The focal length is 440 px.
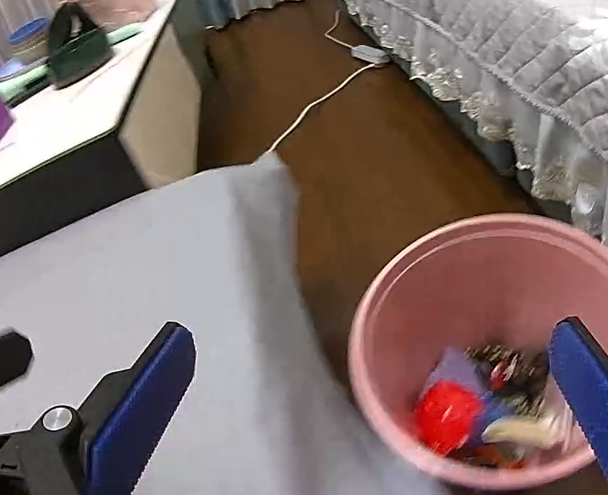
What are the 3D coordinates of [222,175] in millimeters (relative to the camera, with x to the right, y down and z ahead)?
(-97, -84, 512)

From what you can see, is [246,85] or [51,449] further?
[246,85]

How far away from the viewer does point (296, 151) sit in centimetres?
106.1

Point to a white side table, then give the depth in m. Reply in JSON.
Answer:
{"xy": [71, 123], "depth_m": 0.529}

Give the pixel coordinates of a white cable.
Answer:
(313,104)

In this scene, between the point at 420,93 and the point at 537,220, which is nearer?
the point at 537,220

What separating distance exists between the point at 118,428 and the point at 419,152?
92.7 centimetres

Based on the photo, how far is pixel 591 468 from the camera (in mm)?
413

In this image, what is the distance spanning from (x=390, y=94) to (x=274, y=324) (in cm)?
93.3

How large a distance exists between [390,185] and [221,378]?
2.125ft

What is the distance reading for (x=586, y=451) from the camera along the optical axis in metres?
0.23

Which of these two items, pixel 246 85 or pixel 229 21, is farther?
pixel 229 21

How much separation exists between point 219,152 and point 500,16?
2.721 ft

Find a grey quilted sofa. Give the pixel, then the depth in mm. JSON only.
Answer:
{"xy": [586, 23], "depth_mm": 349}

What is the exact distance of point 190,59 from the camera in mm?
1044

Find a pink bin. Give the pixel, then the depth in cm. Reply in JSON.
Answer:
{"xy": [443, 266], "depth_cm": 41.5}

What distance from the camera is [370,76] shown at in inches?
48.48

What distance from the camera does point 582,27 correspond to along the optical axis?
35.5 cm

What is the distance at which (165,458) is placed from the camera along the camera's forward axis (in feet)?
0.95

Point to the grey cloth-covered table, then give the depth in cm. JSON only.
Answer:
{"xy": [157, 309], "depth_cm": 39.1}

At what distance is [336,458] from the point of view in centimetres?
30.1

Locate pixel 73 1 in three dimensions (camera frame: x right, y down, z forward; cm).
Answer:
(-55.6, -53.6, 79.2)
